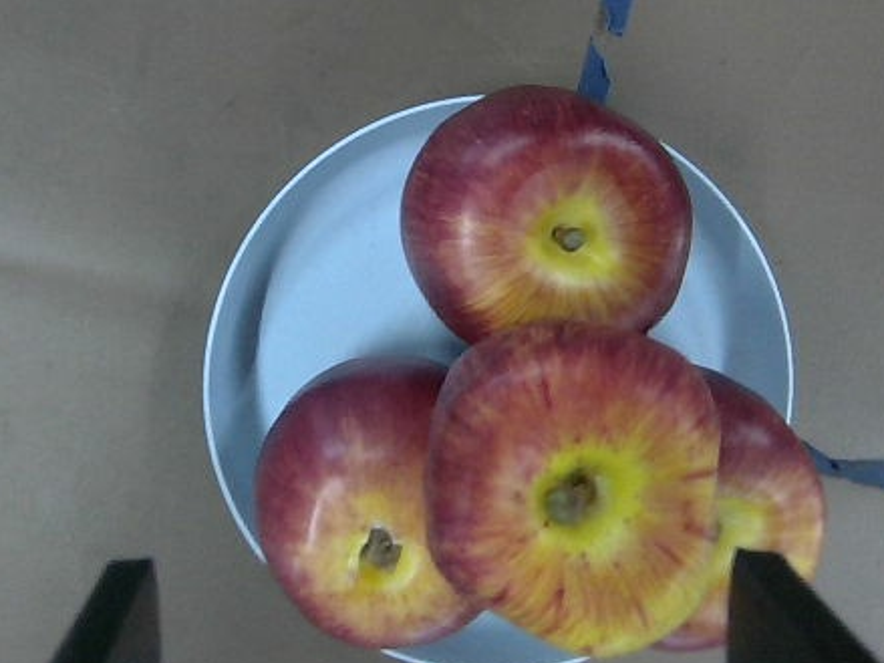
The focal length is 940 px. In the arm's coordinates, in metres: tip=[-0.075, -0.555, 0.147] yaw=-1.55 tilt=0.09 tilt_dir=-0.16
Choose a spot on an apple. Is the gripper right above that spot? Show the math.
Apple: at (546, 210)
Where the gripper would land: (426, 523)
Gap right in the image: about 0.035 m
Gap up in the image: about 0.064 m
Image right, in the arm's axes = (cos(yaw), sin(yaw)) = (cos(-1.55), sin(-1.55)) = (0.021, -1.000)
Image up, in the arm's axes = (-sin(yaw), cos(yaw)) = (1.000, 0.021)
Move = gap right * image right + gap up * image up = 0.035 * (0.021, -1.000) + 0.064 * (1.000, 0.021) = (0.065, -0.034) m
New position = tip + move = (-0.075, -0.555) + (0.065, -0.034) = (-0.010, -0.589) m
Distance to move = sqrt(0.065^2 + (-0.034)^2) = 0.073 m
Lined up (within 0.02 m)? 0.073 >= 0.02, so no
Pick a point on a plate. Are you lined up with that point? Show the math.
Plate: at (317, 295)
Where the gripper would land: (426, 523)
Gap right in the image: about -0.027 m
Gap up in the image: about 0.040 m
Image right, in the arm's axes = (cos(yaw), sin(yaw)) = (cos(-1.55), sin(-1.55)) = (0.021, -1.000)
Image up, in the arm's axes = (-sin(yaw), cos(yaw)) = (1.000, 0.021)
Move = gap right * image right + gap up * image up = -0.027 * (0.021, -1.000) + 0.040 * (1.000, 0.021) = (0.039, 0.028) m
New position = tip + move = (-0.075, -0.555) + (0.039, 0.028) = (-0.036, -0.527) m
Distance to move = sqrt(0.039^2 + 0.028^2) = 0.048 m
Lined up (within 0.02 m)? 0.048 >= 0.02, so no
